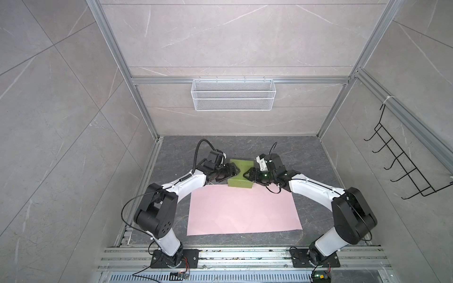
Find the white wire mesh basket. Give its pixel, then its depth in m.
(247, 97), 0.954 m
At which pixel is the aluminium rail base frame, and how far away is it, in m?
(296, 263), 0.739 m
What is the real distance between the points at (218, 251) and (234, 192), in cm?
30.4
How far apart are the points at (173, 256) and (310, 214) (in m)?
0.665
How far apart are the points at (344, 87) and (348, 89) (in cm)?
2.3
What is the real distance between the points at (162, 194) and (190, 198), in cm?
44.9
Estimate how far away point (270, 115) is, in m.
1.141
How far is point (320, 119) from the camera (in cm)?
116.8
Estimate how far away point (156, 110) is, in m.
1.108
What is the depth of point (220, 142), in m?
1.196
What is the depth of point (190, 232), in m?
0.832
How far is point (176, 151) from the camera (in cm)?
114.3
